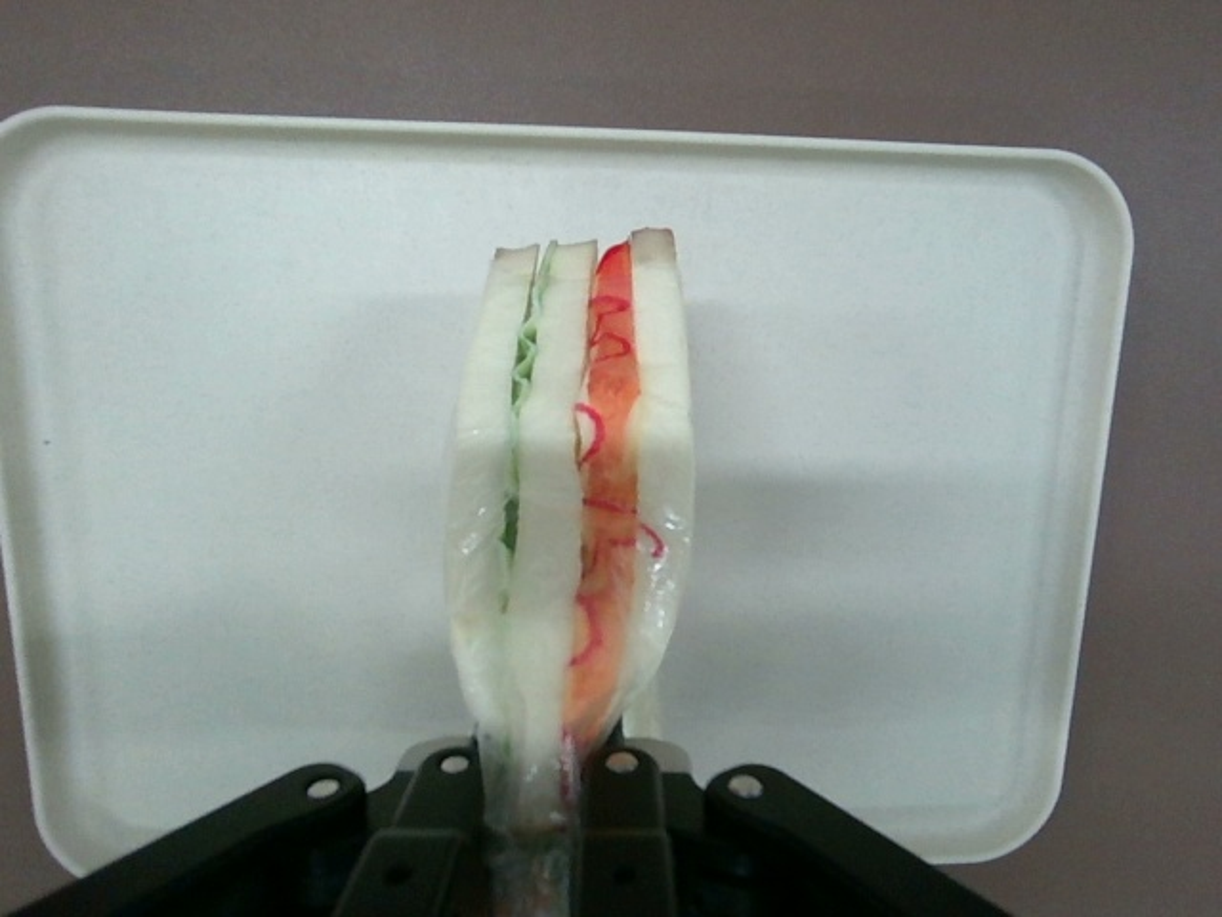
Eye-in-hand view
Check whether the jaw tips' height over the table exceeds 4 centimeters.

yes

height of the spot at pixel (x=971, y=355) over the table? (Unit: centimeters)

0.0 centimeters

